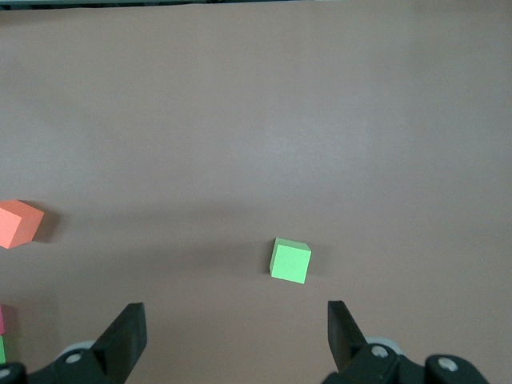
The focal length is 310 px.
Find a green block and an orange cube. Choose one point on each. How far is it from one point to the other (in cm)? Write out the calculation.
Green block: pixel (290, 255), depth ≈ 54.2 cm
Orange cube: pixel (20, 219), depth ≈ 53.0 cm
Offset across the image ≈ 47.3 cm
Depth offset = 54.2 - 53.0 = 1.2 cm
Straight-line distance = sqrt(offset across the image^2 + depth offset^2) = sqrt(47.3^2 + 1.2^2) = 47.3 cm
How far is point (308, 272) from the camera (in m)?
0.607
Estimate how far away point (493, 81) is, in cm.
58.7
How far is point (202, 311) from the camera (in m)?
0.609
